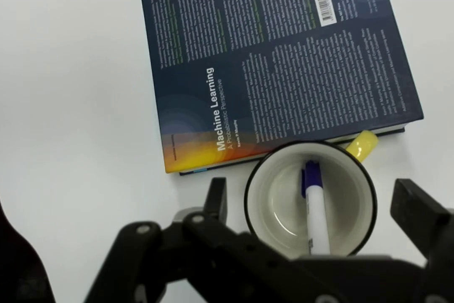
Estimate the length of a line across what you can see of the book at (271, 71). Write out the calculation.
Actual size ≈ 23.7 cm
Opposite edges: (154, 88), (405, 53)
Size in pixels = sqrt((405 - 154)^2 + (88 - 53)^2) = 253 px
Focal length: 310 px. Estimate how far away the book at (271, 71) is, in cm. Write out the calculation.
Distance = focal length * actual size / size in pixels = 310 * 23.7 / 253 = 29.0 cm
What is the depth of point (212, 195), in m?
0.137
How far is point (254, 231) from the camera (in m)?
0.232
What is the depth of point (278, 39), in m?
0.295
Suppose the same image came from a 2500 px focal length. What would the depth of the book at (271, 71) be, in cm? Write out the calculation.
Distance = focal length * actual size / size in pixels = 2500 * 23.7 / 253 = 234.2 cm
